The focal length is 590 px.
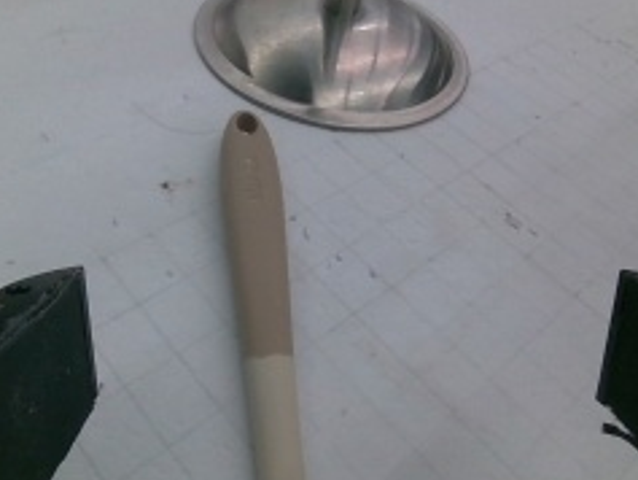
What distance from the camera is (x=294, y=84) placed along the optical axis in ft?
0.935

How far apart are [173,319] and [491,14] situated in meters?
0.293

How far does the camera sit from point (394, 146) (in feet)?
0.899

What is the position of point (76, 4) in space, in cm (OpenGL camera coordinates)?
(-12.8, 12.4, -30.6)

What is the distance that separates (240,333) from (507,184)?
0.147 meters

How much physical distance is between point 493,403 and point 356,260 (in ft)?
0.232

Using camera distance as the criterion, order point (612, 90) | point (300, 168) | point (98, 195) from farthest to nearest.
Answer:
point (612, 90)
point (300, 168)
point (98, 195)

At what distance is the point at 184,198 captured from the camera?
0.230m

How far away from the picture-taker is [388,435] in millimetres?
180

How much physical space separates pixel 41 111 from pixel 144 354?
0.129 metres

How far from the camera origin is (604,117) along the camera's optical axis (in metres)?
0.322

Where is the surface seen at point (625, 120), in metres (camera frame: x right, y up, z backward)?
(0.163, 0.064, -0.323)

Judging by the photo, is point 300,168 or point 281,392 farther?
point 300,168

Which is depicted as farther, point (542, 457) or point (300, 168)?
point (300, 168)

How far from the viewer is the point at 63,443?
0.269 feet

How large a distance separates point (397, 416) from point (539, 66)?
0.245 m

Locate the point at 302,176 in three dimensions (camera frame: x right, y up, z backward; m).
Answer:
(-0.007, 0.027, -0.250)

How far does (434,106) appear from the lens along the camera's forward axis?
29.6 centimetres

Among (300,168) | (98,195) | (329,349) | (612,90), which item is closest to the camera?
(329,349)

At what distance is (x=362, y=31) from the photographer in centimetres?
32.2

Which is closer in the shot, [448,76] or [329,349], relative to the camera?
[329,349]

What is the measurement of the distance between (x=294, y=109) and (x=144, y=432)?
0.164 meters

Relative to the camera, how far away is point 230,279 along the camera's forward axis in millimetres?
208
